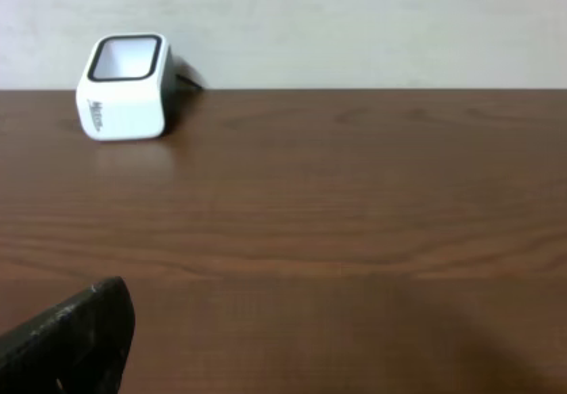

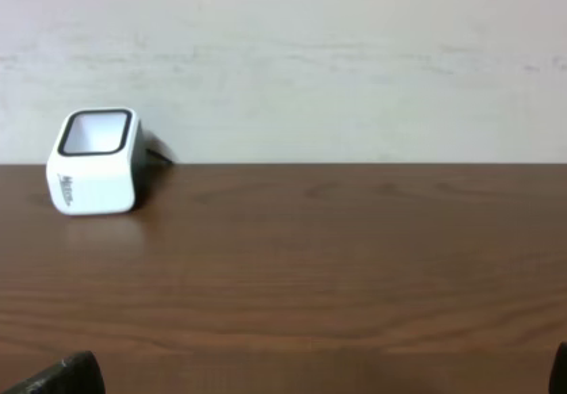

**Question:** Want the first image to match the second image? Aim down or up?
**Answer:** Up.

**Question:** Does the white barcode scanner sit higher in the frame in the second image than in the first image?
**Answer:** No.

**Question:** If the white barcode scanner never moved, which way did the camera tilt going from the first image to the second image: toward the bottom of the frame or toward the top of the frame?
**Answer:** Toward the top of the frame.

